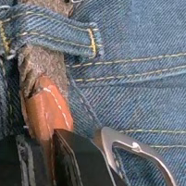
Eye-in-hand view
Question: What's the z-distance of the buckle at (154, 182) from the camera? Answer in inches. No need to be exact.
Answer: I'd say 5 inches.

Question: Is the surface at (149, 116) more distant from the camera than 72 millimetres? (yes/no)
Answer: yes

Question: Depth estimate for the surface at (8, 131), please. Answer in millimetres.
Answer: Roughly 99 millimetres from the viewpoint.

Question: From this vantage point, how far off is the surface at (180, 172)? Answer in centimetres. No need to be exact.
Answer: About 14 centimetres from the camera.

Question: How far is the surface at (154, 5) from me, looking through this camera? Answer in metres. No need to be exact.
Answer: Approximately 0.16 metres.

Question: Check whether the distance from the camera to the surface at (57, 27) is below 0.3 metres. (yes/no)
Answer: yes

